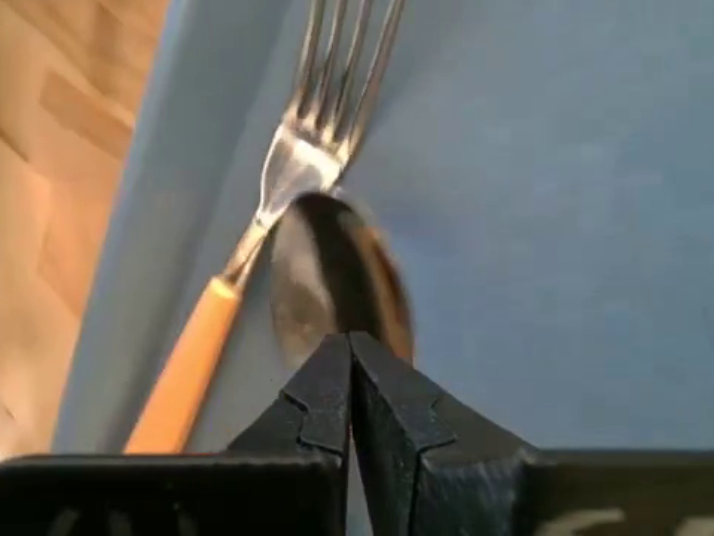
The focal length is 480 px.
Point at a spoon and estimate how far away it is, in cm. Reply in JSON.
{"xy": [336, 291], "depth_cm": 12.5}
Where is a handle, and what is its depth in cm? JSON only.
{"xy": [162, 431], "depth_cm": 17.1}
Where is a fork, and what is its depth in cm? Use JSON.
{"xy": [317, 136], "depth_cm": 12.9}
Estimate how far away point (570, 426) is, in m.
0.11
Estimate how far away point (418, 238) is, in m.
0.12
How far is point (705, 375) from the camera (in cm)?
9.2
